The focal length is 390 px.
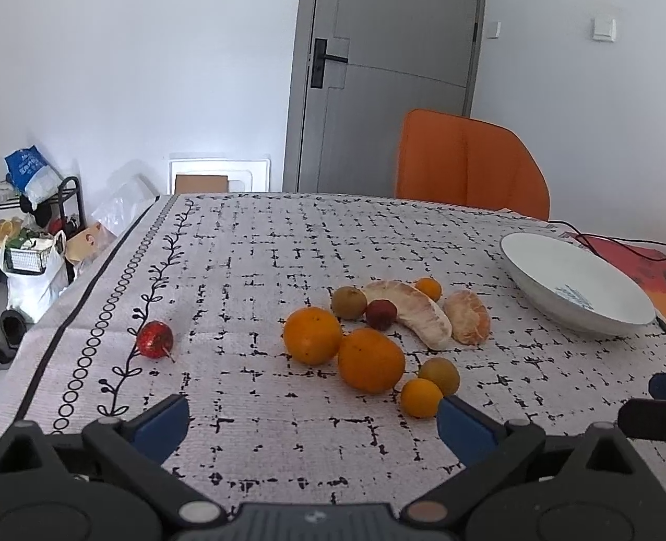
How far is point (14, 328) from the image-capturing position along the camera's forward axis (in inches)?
47.60

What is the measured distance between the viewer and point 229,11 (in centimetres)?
139.8

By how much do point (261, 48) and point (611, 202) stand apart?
1496 mm

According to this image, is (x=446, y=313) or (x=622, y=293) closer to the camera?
(x=446, y=313)

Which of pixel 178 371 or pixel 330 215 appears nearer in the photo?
pixel 178 371

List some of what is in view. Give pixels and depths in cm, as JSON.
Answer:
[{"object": "tablecloth", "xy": [266, 281], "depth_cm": 33.7}, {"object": "red fruit", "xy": [155, 339], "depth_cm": 23.2}, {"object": "brown fruit", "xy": [440, 376], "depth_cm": 23.4}]

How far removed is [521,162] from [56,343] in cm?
106.6

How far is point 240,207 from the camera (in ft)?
1.706

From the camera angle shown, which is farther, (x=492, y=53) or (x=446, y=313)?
(x=492, y=53)

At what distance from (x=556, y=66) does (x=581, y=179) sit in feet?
1.534

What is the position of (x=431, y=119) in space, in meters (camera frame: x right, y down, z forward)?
(0.238, -0.366, 0.871)

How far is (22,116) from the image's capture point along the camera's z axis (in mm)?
1350

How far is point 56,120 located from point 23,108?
22.6 cm

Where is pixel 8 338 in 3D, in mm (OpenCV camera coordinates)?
(-1330, 243, 1167)

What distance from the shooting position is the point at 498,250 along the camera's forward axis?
0.484 metres

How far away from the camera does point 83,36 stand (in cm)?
127.4

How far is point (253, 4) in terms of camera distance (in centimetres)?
140.4

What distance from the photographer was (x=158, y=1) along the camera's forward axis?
1.299 m
